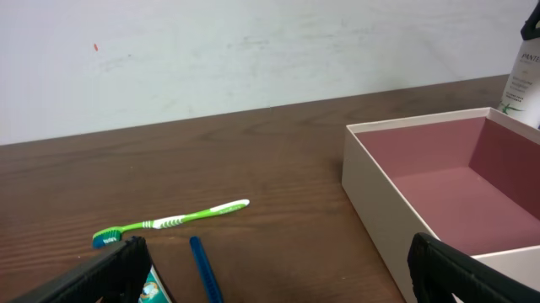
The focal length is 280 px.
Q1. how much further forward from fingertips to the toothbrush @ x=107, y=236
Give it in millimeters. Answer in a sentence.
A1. The gripper's remaining advance to be level with the toothbrush @ x=107, y=236 is 168 mm.

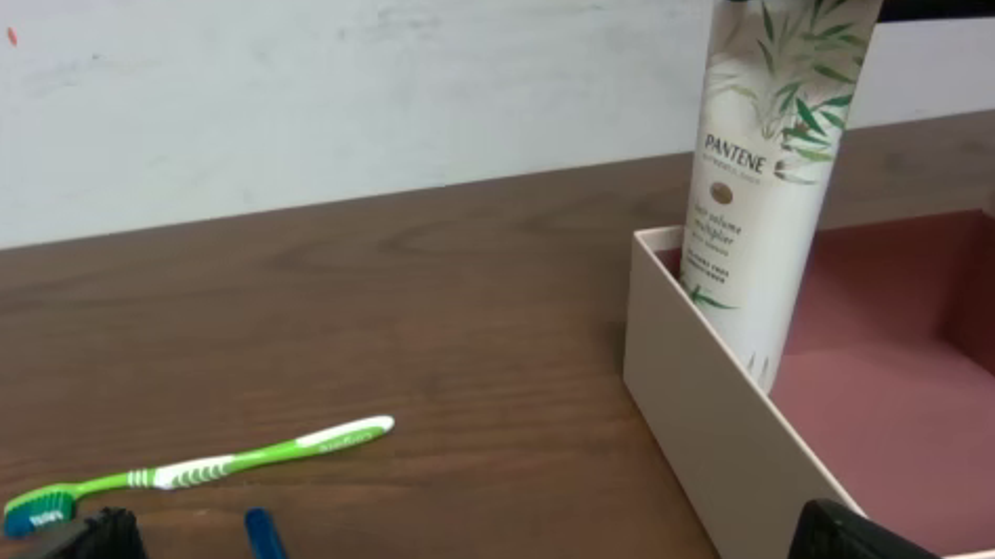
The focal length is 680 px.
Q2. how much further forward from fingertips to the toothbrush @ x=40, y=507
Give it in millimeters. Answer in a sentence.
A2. The gripper's remaining advance to be level with the toothbrush @ x=40, y=507 is 168 mm.

